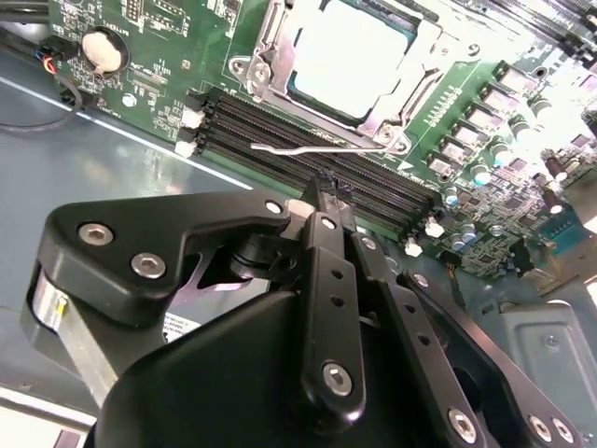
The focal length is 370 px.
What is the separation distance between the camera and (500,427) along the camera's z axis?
8.0 centimetres

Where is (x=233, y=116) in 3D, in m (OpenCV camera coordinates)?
(-0.034, -0.058, 0.201)

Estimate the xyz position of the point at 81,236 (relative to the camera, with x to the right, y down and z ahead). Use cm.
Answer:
(-4.1, 0.3, 6.9)

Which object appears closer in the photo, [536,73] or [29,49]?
[536,73]

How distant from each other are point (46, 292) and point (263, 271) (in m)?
0.055

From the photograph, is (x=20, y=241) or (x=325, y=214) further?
(x=20, y=241)

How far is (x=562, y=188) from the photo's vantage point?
0.650 feet

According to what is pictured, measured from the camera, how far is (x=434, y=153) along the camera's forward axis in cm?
19.6

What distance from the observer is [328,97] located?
0.586ft

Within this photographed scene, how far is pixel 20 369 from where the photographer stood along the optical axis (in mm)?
120

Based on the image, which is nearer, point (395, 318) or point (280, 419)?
point (280, 419)

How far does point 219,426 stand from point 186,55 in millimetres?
179

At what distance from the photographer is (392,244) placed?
0.799 feet

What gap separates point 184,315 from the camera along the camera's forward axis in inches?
6.31

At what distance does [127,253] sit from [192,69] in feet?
0.482

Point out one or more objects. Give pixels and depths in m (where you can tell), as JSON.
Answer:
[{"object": "thin wire locking lever", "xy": [317, 148]}, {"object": "cpu cover", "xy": [410, 78], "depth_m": 0.168}]

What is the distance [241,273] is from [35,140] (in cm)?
15.4

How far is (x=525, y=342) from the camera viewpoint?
0.620ft
